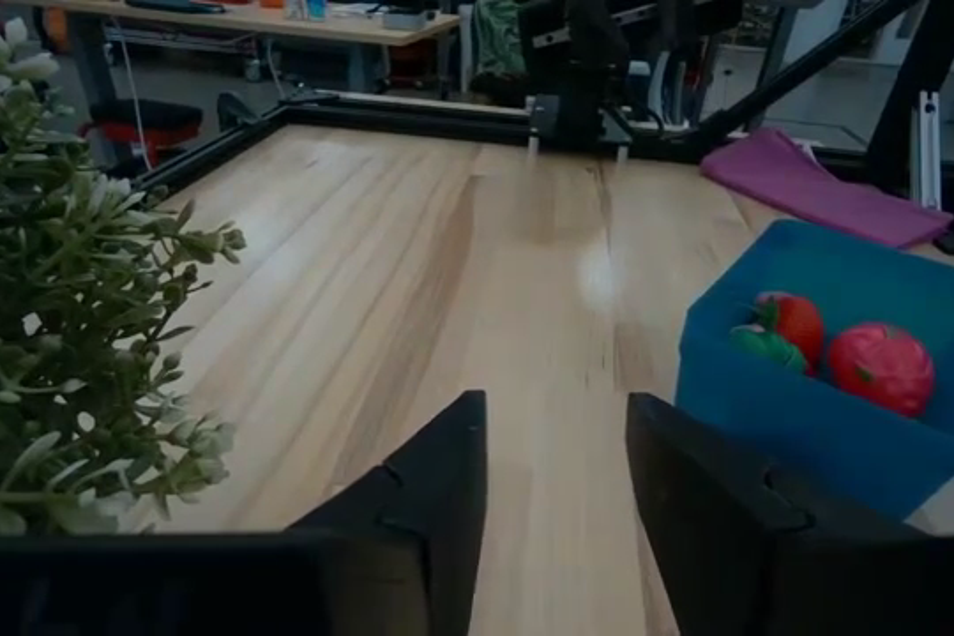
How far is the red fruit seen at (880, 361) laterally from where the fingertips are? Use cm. right 15.7
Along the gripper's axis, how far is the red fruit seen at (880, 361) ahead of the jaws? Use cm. 13.8
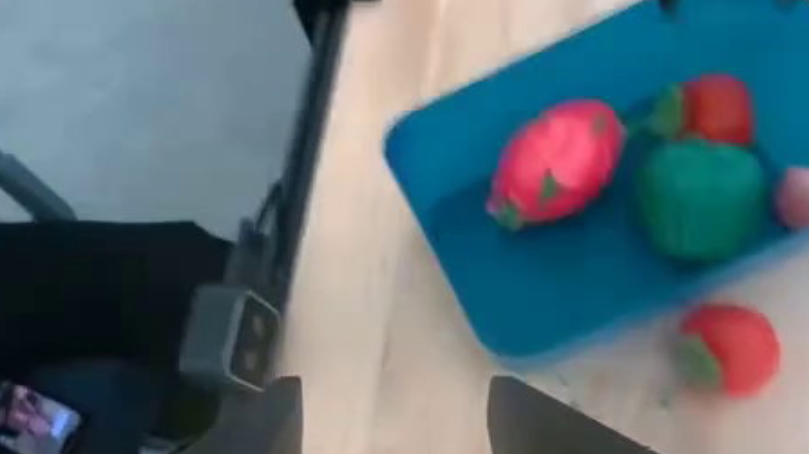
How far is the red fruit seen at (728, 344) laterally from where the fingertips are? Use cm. right 14.2
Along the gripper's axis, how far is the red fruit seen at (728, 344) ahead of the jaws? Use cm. 11.7
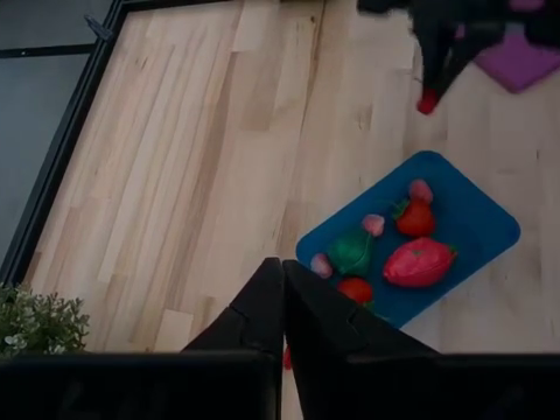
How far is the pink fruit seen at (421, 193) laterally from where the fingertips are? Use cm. right 18.8
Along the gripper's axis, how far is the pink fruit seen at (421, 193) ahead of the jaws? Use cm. 31.5
